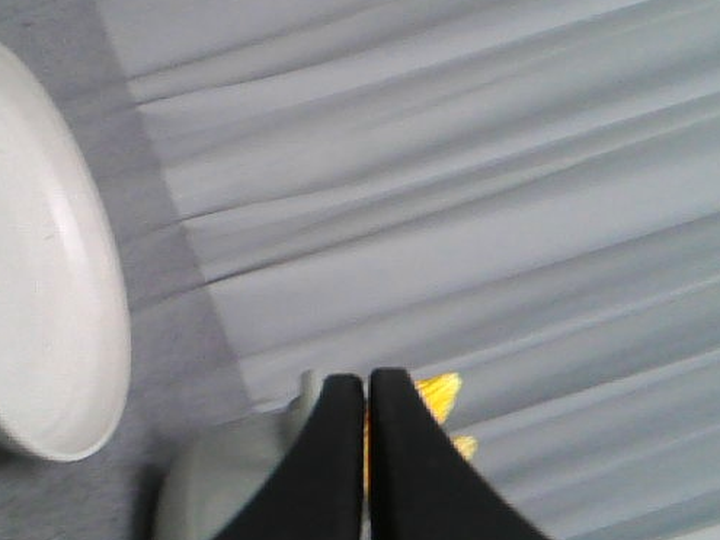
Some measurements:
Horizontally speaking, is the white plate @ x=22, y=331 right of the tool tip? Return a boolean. false
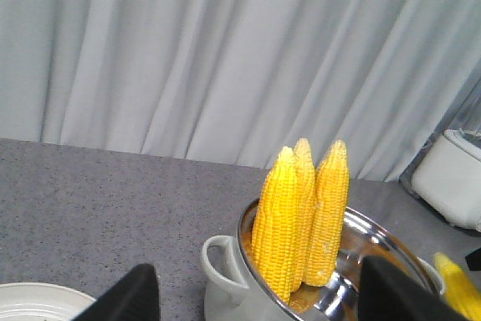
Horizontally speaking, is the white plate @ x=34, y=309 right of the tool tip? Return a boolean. false
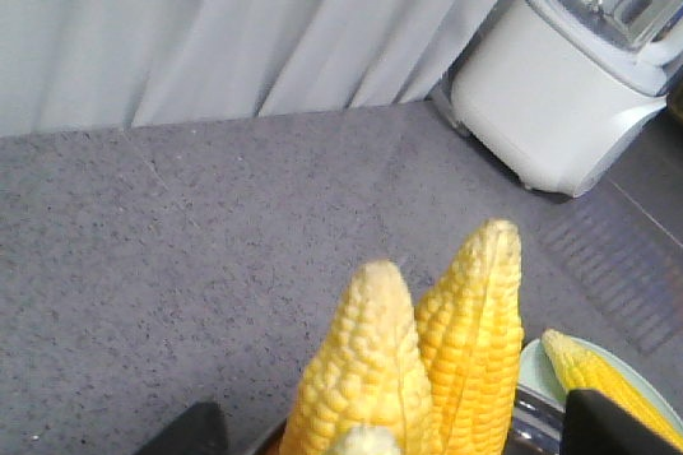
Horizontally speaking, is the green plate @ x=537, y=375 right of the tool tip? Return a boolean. true
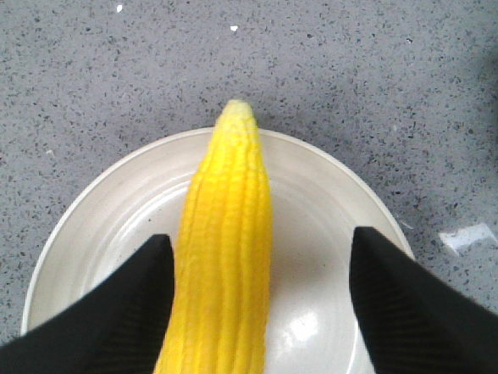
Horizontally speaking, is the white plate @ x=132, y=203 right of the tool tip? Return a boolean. false
